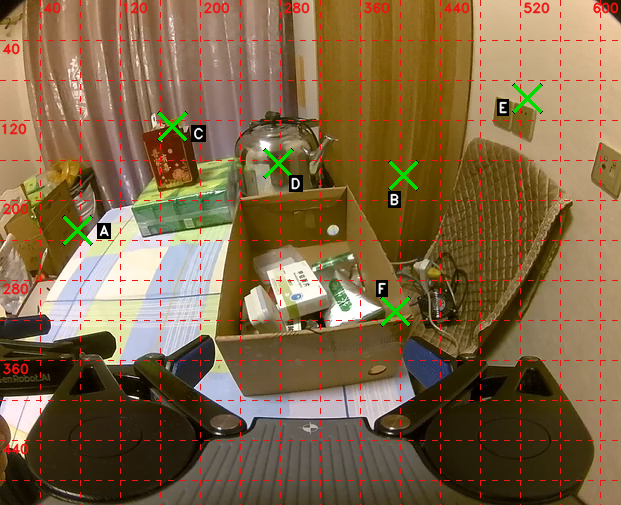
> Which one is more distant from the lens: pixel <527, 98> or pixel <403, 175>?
pixel <403, 175>
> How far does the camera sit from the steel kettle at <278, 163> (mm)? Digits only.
695
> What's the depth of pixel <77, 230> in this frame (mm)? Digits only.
1250
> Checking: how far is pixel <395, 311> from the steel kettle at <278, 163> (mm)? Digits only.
507
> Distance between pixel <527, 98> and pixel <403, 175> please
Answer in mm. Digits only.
499
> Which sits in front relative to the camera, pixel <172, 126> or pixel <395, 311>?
pixel <395, 311>
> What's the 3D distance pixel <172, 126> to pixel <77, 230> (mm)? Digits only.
1203
